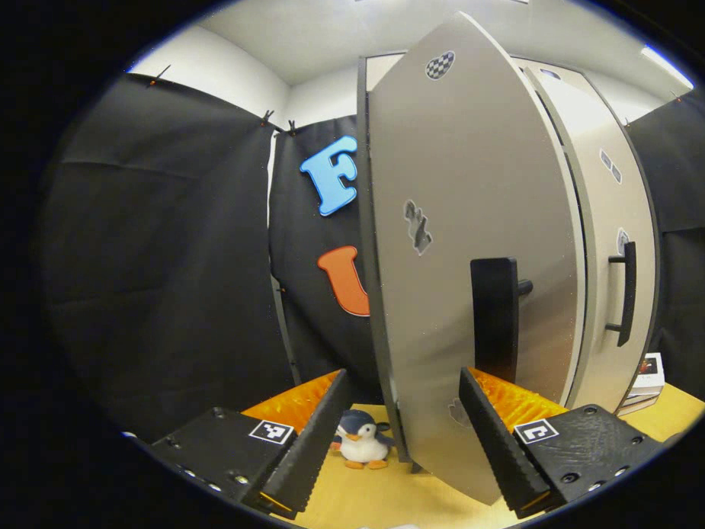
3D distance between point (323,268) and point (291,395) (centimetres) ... 89.9
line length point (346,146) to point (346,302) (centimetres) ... 72.9
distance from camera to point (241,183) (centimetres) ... 83.8
